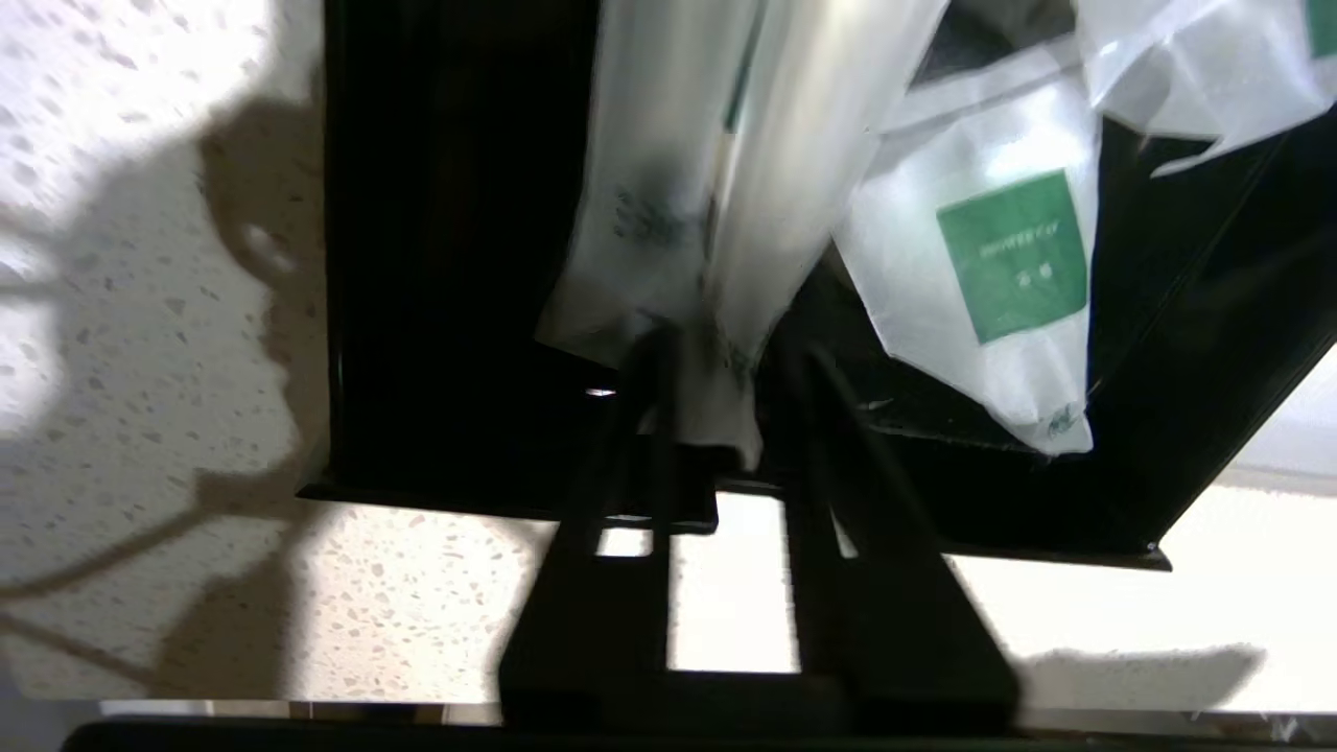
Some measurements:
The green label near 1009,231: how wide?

27 millimetres

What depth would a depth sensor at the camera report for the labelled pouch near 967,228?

137 millimetres

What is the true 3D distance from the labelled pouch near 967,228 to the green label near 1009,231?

8 millimetres

